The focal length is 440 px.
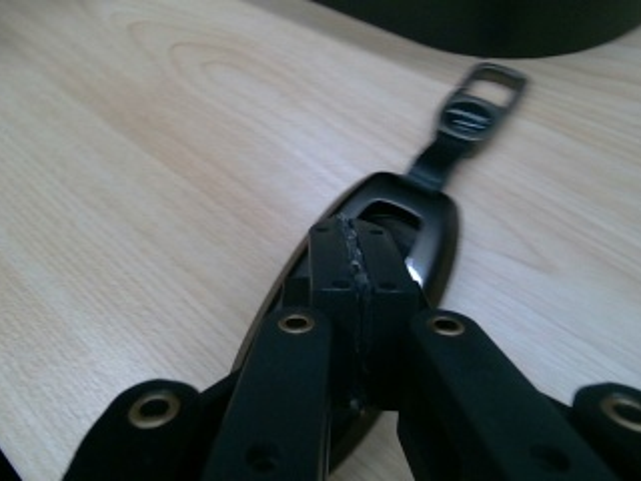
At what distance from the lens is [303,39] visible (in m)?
0.184

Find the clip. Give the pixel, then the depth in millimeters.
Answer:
(485, 97), 160 millimeters

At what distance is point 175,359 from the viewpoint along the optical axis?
12.1 centimetres

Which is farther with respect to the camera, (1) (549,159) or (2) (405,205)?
(1) (549,159)

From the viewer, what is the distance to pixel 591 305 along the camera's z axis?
120mm

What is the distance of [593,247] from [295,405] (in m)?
0.112

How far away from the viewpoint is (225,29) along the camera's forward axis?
0.192 metres

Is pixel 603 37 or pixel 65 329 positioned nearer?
pixel 65 329

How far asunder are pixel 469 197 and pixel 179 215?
95mm

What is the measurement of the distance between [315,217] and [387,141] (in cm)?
3.9

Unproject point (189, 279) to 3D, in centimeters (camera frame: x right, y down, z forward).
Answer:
(-4.0, 1.2, 13.3)

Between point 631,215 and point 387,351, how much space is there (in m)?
0.102

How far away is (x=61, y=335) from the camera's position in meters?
0.127

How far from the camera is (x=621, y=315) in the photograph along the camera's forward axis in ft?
0.387

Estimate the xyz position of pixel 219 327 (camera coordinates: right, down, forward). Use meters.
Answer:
(-0.029, 0.025, 0.125)

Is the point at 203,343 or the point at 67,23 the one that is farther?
the point at 67,23

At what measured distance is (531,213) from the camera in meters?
0.135

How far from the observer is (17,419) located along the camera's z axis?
116mm

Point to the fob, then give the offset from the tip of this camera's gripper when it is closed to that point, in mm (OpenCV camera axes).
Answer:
(435, 241), offset (21, -6, -8)
